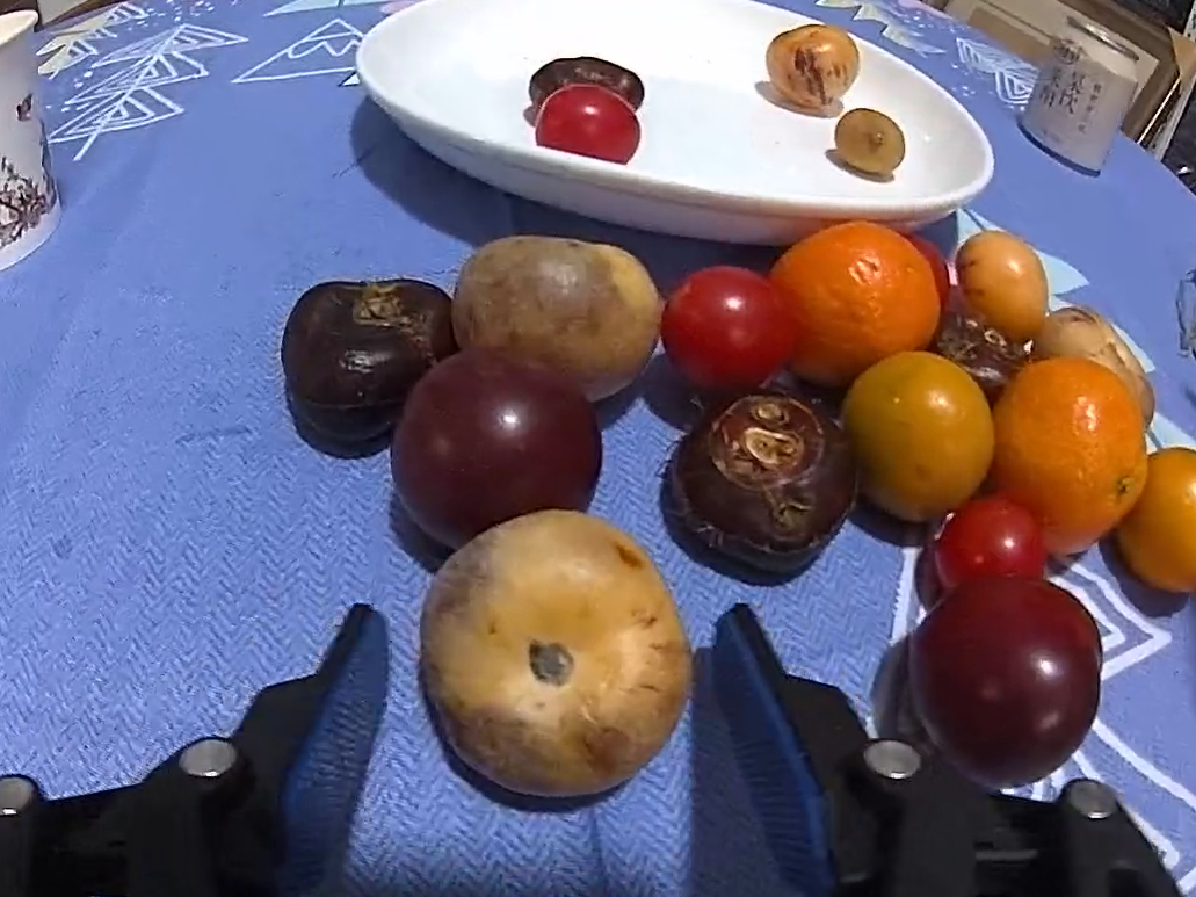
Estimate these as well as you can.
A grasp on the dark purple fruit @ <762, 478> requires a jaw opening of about 3.6 centimetres.
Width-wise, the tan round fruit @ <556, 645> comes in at 4.1 centimetres.
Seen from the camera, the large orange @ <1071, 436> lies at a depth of 12.6 centimetres.
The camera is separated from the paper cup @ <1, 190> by 18.2 centimetres.
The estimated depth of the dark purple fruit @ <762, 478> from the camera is 13.6 centimetres.
